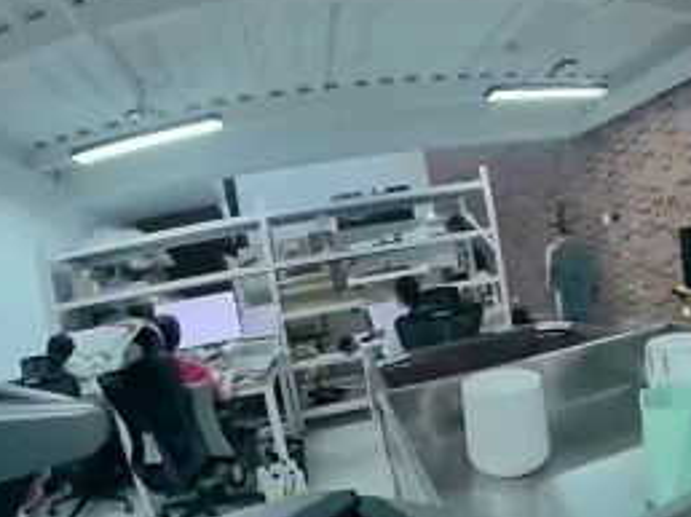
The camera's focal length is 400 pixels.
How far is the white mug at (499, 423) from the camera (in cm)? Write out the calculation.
Actual size ≈ 8.6 cm
Endpoints: (463, 427), (549, 418)
Apparent size = √((549 − 463)² + (427 − 418)²) = 86 px
Depth = focal length × actual size ÷ apparent size = 400 × 8.6 ÷ 86 = 40.0 cm
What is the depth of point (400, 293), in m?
2.60
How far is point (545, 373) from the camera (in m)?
0.50
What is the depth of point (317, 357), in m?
3.16
